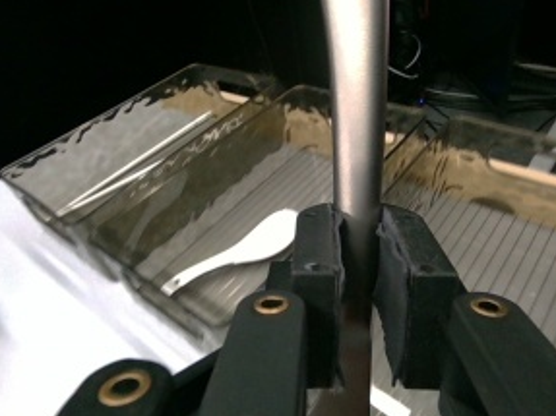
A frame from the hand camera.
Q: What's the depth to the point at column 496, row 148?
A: 0.338 m.
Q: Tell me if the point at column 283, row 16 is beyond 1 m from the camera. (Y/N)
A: Y.
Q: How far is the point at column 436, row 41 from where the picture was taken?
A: 1.720 m.
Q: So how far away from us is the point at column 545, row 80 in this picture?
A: 1.685 m.
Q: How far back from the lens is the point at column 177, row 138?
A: 0.567 m.
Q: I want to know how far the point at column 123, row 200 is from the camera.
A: 0.368 m.
